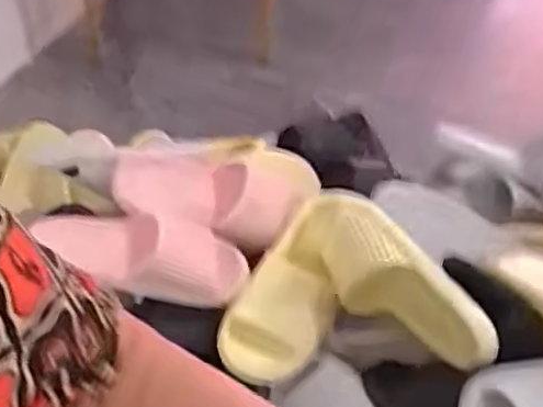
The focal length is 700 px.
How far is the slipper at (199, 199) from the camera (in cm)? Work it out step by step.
Edge pixels: (115, 165), (291, 217)
Physical size parallel to the image plane ≈ 22.9 cm
Size in the image = √((291 − 115)² + (217 − 165)²) = 184 px
Depth = focal length × physical size ÷ size in the image = 700 × 22.9 ÷ 184 = 87.1 cm
